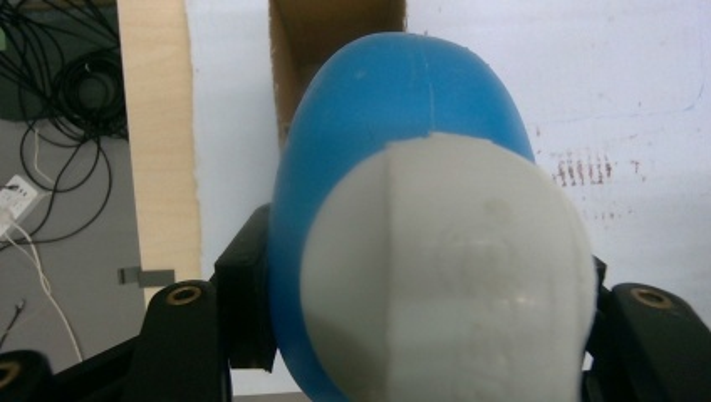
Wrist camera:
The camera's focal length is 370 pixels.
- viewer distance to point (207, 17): 43 centimeters
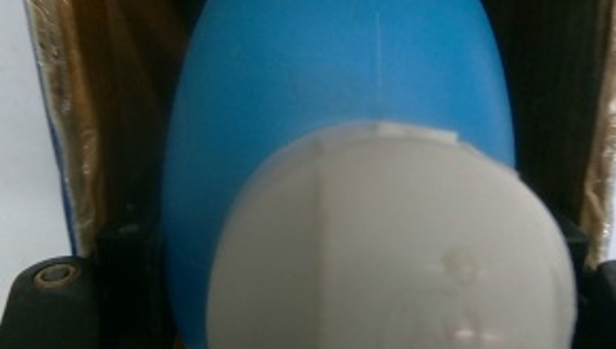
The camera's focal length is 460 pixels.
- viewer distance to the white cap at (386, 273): 6 centimeters
